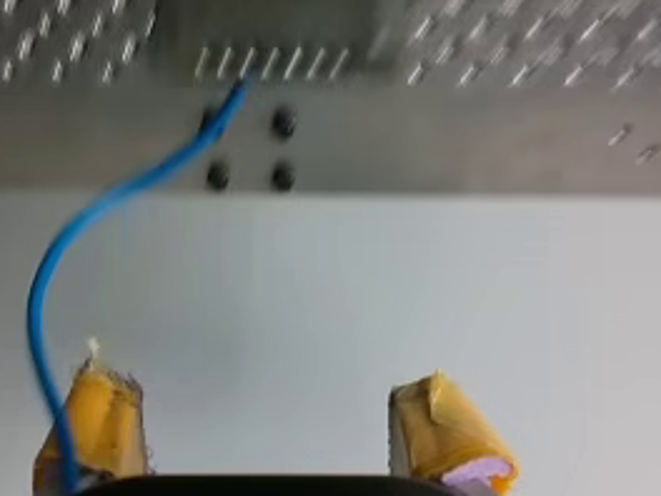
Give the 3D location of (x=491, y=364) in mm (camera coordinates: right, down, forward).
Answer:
(170, 124, 815)

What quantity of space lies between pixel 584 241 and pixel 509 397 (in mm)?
215

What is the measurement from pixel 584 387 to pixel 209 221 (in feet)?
1.471

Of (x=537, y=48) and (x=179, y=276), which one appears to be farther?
(x=179, y=276)

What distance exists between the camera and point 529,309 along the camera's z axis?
0.852 meters

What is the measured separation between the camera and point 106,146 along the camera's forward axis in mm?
324

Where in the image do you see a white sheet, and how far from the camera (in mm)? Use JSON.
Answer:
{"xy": [421, 279], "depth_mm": 857}

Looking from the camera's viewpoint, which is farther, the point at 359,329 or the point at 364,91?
the point at 359,329

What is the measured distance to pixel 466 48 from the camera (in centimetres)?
29.4

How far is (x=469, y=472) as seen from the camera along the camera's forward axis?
0.112 metres

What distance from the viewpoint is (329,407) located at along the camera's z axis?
30.08 inches

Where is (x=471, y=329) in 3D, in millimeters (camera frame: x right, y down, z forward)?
(152, 89, 832)

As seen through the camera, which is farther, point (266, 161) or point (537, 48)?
point (266, 161)

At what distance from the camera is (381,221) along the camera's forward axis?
0.891 metres

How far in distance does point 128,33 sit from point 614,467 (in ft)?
2.193

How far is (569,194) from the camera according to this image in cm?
35.6

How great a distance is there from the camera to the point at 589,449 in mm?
774

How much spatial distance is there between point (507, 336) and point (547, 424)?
100 millimetres
